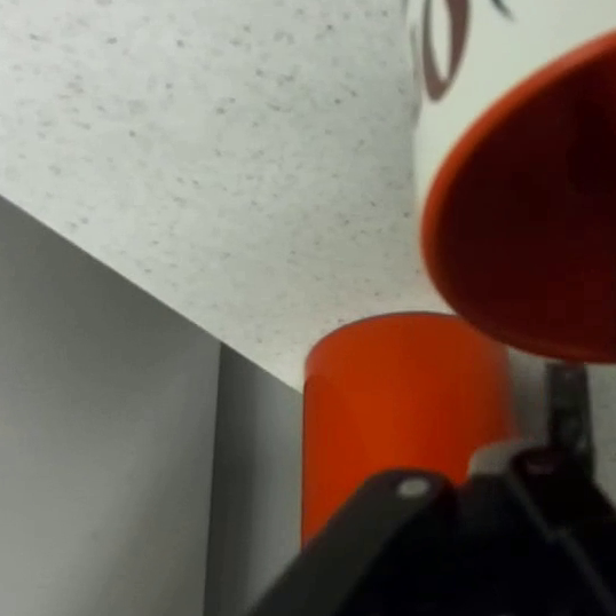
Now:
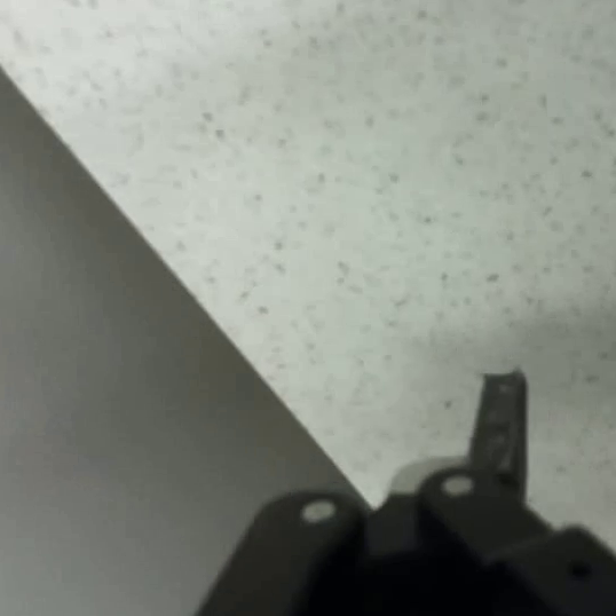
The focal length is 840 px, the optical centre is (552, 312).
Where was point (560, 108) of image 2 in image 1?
out of view
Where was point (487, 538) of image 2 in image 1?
on the gripper
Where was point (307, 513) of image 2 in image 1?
on the gripper
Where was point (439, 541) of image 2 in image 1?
on the gripper
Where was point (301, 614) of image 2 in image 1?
on the gripper
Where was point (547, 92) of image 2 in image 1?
out of view
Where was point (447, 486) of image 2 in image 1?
on the gripper
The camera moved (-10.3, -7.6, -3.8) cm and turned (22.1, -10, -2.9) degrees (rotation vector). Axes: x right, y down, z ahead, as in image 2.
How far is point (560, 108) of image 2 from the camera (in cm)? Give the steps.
Match in image 1: out of view, so can't triangulate
Depth by eye ≈ 16.8 cm
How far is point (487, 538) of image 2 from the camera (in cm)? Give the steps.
Match in image 1: it moves with the camera, so can't triangulate
Depth by eye ≈ 10.7 cm
